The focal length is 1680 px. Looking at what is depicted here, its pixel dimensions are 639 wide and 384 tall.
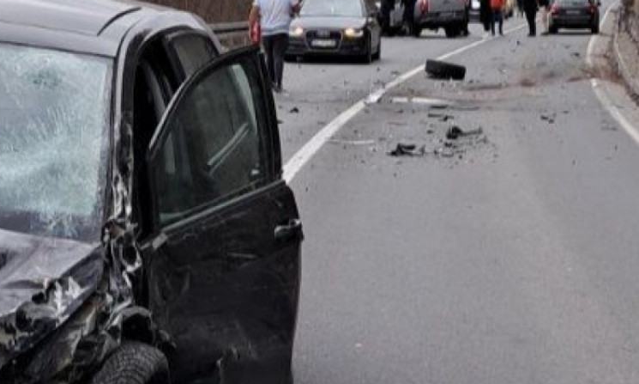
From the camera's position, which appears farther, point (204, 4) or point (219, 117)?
point (204, 4)

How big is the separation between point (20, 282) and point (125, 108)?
1.09 metres

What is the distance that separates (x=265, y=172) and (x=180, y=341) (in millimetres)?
1247

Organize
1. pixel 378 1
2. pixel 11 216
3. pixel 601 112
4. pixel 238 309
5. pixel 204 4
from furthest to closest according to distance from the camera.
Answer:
1. pixel 378 1
2. pixel 204 4
3. pixel 601 112
4. pixel 238 309
5. pixel 11 216

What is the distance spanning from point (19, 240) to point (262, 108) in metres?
1.97

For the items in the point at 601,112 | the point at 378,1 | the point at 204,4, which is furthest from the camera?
the point at 378,1

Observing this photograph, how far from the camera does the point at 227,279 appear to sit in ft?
19.4

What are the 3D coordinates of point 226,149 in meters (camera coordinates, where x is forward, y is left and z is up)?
(6.24, 0.34, 0.16)

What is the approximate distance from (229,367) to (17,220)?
1157 mm

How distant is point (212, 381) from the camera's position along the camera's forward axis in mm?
5782

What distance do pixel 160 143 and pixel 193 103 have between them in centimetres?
51

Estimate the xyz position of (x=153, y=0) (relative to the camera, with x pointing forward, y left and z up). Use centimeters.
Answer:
(3744, 369, 424)

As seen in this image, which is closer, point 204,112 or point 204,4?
point 204,112

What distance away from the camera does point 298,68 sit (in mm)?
35480

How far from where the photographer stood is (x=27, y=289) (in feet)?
14.9

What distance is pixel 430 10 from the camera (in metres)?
56.2

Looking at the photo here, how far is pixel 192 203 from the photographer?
5.80 metres

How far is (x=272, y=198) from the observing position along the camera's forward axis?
255 inches

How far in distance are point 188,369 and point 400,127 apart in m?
16.7

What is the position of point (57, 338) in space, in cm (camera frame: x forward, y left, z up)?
(458, 71, -40)

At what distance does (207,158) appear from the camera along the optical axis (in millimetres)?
6031

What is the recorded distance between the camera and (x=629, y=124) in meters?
23.8
